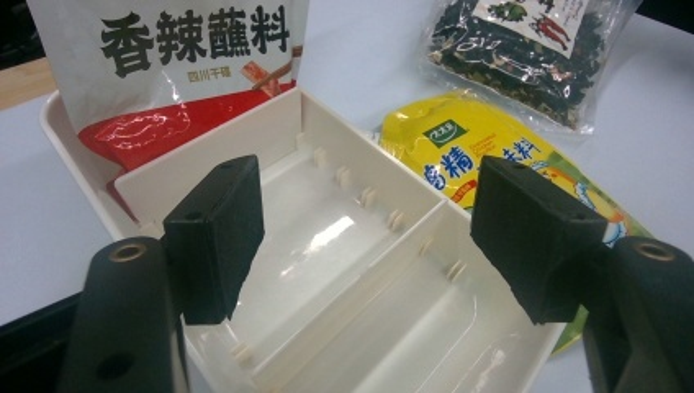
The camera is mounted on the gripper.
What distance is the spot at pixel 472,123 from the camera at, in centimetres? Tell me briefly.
The spot at pixel 472,123 sits 29.0 cm from the camera.

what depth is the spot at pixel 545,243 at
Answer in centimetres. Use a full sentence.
The camera sees the spot at pixel 545,243 at a depth of 8.0 cm.

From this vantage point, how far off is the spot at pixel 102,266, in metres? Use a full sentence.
The camera is separated from the spot at pixel 102,266 by 0.068 m.

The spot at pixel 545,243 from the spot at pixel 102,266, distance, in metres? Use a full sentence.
The straight-line distance between the spot at pixel 545,243 and the spot at pixel 102,266 is 0.093 m.

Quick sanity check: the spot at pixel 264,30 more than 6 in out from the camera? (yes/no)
Yes

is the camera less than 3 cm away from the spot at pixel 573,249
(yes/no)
No

